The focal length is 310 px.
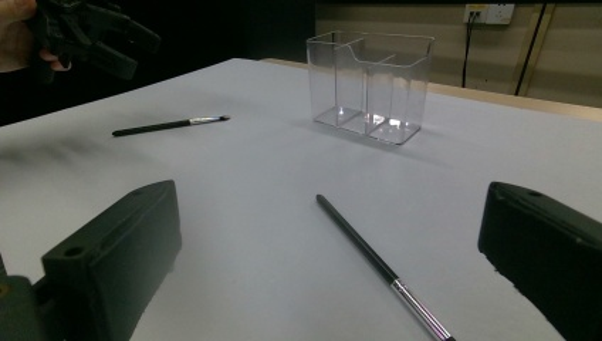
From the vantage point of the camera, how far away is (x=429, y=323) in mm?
168

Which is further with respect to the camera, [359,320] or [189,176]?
[189,176]

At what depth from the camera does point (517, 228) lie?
7.6cm

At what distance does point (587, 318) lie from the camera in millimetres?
62

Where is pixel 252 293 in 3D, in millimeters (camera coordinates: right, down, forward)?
(-31, 78, 195)

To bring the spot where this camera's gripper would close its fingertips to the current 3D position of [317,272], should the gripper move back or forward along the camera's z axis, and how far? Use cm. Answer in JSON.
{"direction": "forward", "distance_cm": 9.2}

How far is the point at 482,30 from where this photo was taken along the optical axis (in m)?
1.27

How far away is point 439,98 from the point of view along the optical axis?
428 mm

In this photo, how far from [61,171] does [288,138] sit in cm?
26.0

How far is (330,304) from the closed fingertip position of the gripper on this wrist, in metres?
0.10

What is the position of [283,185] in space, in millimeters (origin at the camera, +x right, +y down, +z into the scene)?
(-16, 15, 289)

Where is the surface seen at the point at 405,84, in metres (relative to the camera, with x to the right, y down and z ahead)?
(0.100, -0.081, 0.294)

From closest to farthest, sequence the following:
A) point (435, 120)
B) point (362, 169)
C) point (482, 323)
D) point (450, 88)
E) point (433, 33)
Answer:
point (482, 323) < point (362, 169) < point (435, 120) < point (450, 88) < point (433, 33)

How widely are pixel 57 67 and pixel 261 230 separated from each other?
0.32 meters

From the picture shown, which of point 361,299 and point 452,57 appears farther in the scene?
point 452,57

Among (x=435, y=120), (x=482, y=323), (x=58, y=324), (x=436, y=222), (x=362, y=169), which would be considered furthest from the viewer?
(x=435, y=120)

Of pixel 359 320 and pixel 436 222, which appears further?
pixel 436 222

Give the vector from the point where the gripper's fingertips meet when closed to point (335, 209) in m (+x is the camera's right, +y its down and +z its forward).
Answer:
(0.019, 0.025, 0.134)

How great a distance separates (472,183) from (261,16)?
110.4 centimetres

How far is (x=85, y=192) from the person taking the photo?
12.03 inches

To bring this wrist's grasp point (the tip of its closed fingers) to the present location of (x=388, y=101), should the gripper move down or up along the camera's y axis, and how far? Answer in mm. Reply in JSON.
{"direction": "up", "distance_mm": 76}

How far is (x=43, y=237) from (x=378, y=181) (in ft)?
0.95

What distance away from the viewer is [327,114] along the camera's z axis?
379 millimetres

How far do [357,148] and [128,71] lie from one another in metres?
0.26

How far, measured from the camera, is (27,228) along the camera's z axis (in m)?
0.27

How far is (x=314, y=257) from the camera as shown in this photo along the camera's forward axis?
0.704 ft

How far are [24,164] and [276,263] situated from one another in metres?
0.36
